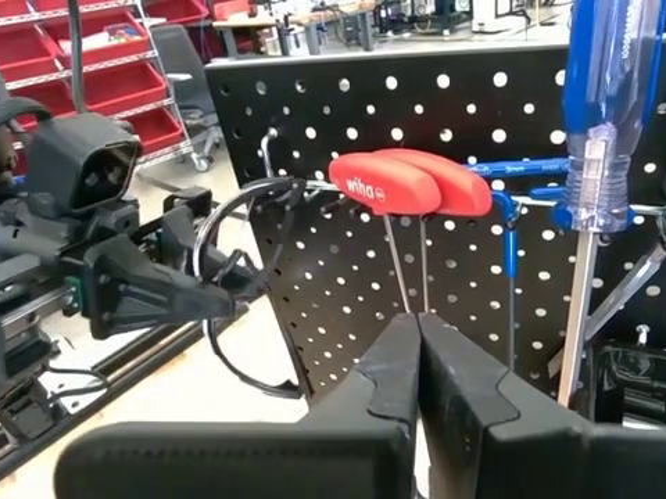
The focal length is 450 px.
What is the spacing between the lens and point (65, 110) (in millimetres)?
3216

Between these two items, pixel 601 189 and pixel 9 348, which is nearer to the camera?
pixel 601 189

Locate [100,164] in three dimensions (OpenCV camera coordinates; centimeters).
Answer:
(-13.5, -5.0, 27.4)

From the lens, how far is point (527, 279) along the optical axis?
23.4 cm

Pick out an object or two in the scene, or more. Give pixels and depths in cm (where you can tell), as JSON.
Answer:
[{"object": "blue T-handle key", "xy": [511, 208], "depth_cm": 19.7}, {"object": "peg board", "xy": [330, 257], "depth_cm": 29.4}, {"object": "blue-and-clear screwdriver", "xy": [600, 112]}]

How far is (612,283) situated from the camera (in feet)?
0.694

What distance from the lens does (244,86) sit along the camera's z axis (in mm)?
251

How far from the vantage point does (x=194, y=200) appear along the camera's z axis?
345mm

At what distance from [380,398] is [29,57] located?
370.1cm

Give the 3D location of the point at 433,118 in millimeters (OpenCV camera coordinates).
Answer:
(48, -63, 210)

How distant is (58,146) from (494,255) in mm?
245

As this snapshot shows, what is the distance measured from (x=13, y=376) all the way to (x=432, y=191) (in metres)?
0.220

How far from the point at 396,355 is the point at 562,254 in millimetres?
175

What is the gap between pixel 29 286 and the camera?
0.242 metres

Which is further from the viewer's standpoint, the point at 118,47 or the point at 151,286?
the point at 118,47

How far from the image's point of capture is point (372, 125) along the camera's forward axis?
0.746 feet

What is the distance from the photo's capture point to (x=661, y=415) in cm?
21.7

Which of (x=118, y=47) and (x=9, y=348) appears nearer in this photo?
(x=9, y=348)
